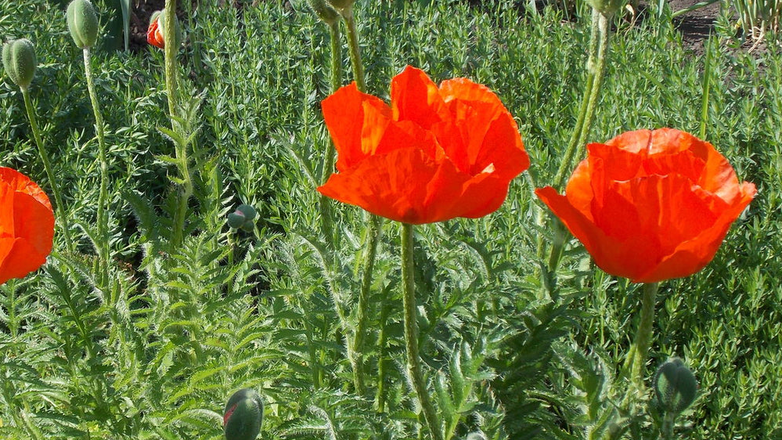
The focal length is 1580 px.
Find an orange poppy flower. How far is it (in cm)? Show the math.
Location: (650, 203)
Edges: (551, 210), (752, 196)
Size in the image = √((752 − 551)² + (210 − 196)²) = 201 px
Real size ≈ 10.2 cm
Depth = focal length × real size / size in the image = 1580 × 10.2 / 201 = 80.2 cm
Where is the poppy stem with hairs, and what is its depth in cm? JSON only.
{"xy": [416, 366], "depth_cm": 82.1}
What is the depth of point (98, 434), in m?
1.026
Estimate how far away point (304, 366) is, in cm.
102.6
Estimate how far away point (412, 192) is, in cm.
77.6
